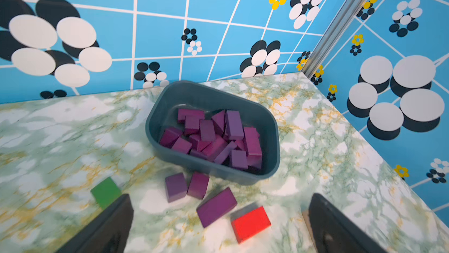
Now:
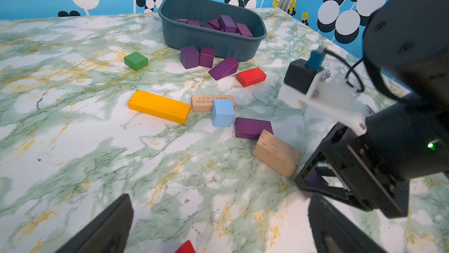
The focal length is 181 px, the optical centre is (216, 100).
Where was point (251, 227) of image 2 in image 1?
out of view
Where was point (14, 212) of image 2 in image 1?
out of view
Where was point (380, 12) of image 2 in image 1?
moved
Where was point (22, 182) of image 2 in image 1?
out of view
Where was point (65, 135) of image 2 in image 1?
out of view
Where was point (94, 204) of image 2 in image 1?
out of view
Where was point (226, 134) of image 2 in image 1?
out of view
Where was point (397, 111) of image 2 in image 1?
moved
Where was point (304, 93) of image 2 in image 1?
moved
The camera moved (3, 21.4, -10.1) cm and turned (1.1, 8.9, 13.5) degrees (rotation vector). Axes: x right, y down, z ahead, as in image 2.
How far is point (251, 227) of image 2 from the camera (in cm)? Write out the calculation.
Match in image 1: out of view, so can't triangulate
Depth ≈ 22.3 cm
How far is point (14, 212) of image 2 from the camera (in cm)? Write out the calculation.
Match in image 1: out of view, so can't triangulate
Depth ≈ 19.2 cm
